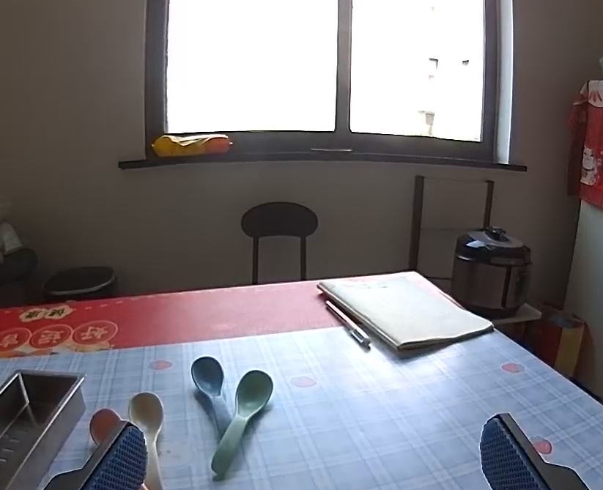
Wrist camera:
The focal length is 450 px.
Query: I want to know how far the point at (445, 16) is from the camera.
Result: Roughly 1.710 metres
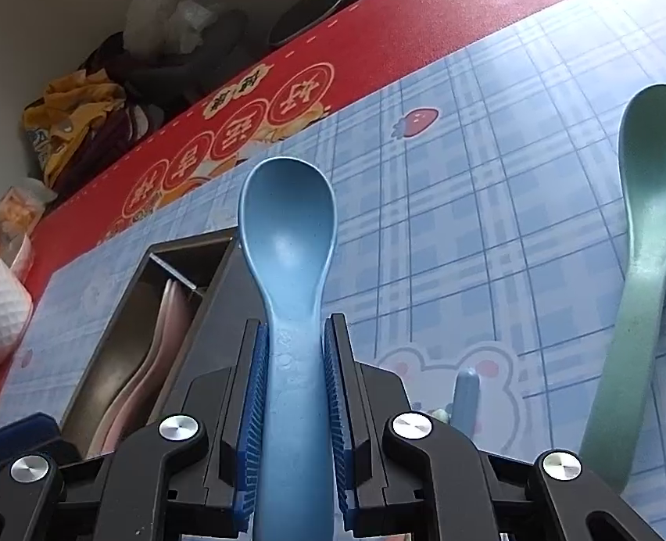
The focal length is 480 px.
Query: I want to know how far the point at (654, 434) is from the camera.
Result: Roughly 0.114 metres
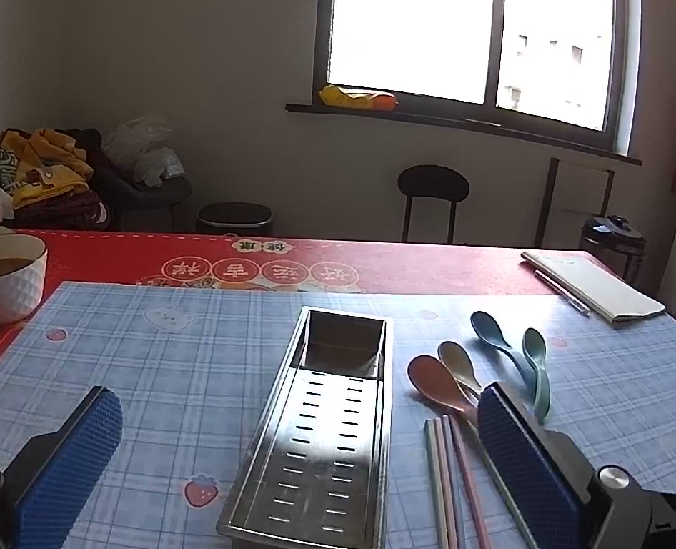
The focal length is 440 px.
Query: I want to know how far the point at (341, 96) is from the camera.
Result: Roughly 1.352 metres
